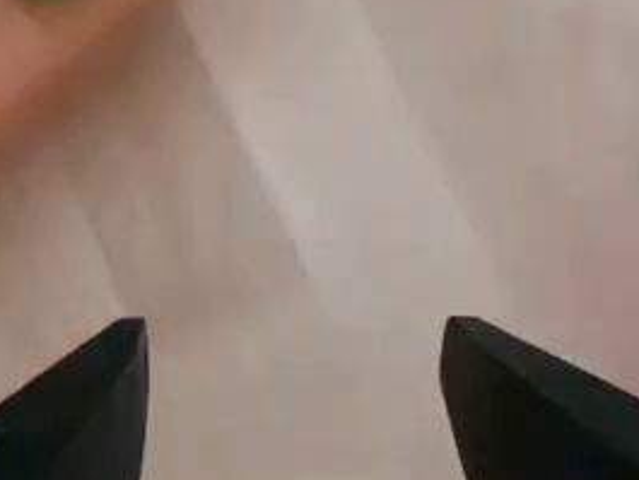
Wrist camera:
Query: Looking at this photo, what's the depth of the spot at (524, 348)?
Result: ~97mm.
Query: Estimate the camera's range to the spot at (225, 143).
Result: ~209mm.
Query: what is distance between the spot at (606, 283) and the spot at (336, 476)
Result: ~88mm.
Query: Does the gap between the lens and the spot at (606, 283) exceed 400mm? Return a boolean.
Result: False
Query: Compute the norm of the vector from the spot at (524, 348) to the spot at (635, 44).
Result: ~159mm.
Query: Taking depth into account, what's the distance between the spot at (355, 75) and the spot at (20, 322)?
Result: ~112mm.
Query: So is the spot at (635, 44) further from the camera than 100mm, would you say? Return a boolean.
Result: True
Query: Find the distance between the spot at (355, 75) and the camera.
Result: ~216mm.
